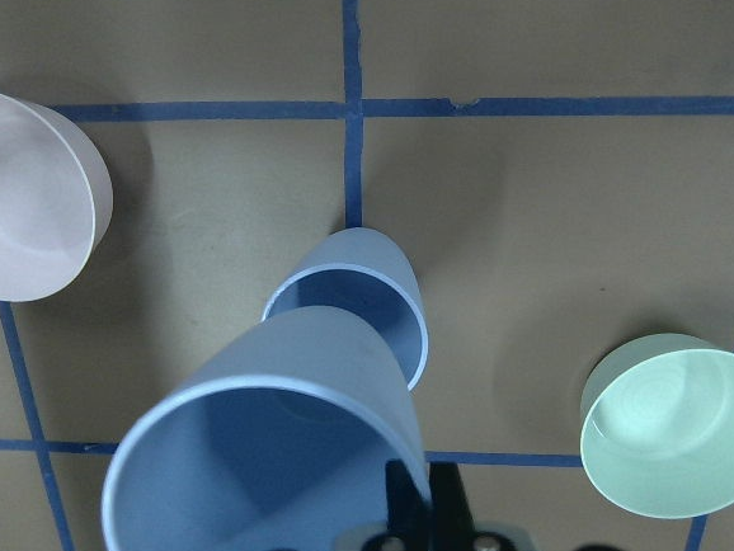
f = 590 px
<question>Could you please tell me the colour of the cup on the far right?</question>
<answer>The cup on the far right is pale mint green.</answer>
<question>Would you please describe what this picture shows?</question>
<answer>A gripper holds a blue cup above a greyish-tan surface marked with lines of blue tape, with another blue cup behind it, a pale pinkish-white cup on the left and a pale green cup on the right.</answer>
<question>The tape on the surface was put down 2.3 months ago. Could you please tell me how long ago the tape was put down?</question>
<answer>The tape was put down 2.3 months ago.</answer>
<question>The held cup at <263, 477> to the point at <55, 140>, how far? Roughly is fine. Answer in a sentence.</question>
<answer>The segment joining the held cup at <263, 477> and the point at <55, 140> has a length of 257 millimeters.</answer>
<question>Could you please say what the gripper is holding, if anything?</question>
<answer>The gripper is holding a light blue cup.</answer>
